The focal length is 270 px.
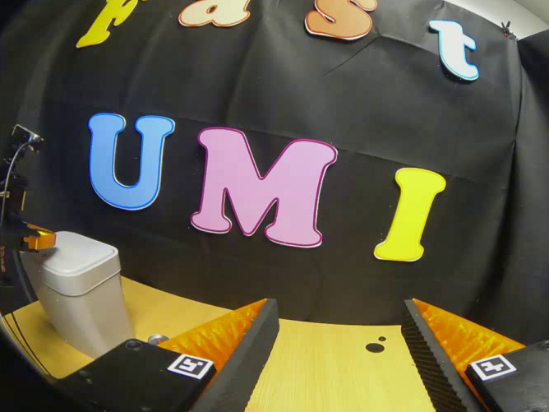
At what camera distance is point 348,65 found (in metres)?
0.558

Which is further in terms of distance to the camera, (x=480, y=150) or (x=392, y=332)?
(x=392, y=332)

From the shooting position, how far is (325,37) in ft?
1.825

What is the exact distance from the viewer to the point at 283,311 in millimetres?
702

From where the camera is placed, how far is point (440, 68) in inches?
20.93

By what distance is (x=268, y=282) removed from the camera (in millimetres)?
678

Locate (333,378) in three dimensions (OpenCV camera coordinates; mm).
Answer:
(101, 444, 461)

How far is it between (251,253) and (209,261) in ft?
0.411

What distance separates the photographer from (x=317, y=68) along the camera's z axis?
0.565m

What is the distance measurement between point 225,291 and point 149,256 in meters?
0.252

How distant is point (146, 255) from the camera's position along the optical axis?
0.711m

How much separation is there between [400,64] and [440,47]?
179mm

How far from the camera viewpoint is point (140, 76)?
60.0cm

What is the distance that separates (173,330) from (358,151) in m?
0.700

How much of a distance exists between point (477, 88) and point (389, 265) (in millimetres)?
650

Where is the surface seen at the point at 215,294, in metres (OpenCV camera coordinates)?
(-0.182, 0.290, 0.717)

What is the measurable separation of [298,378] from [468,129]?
0.833 metres

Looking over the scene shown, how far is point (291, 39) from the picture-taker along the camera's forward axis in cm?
56.1

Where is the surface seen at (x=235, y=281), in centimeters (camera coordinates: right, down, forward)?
(-11.4, 23.3, 69.1)
